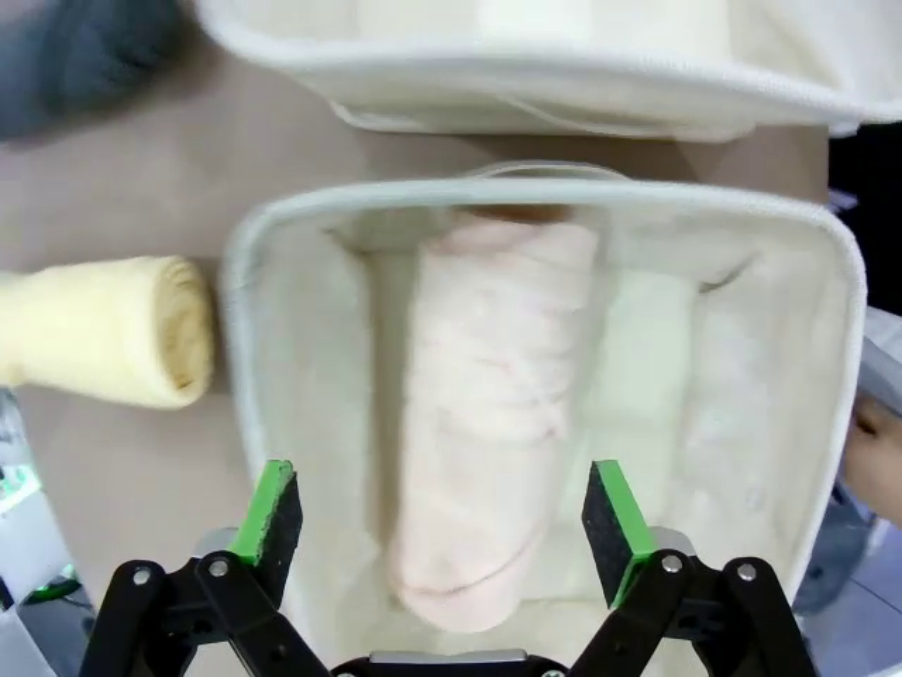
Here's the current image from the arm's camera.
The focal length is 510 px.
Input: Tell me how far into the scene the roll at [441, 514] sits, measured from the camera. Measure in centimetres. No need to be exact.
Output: approx. 22 centimetres
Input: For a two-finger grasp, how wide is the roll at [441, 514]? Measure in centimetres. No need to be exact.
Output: approx. 7 centimetres
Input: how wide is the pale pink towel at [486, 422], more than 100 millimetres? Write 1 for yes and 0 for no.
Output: 0
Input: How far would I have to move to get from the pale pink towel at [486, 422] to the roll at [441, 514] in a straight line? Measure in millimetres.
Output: approx. 54 millimetres
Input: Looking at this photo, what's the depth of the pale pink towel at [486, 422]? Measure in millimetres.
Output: approx. 201 millimetres
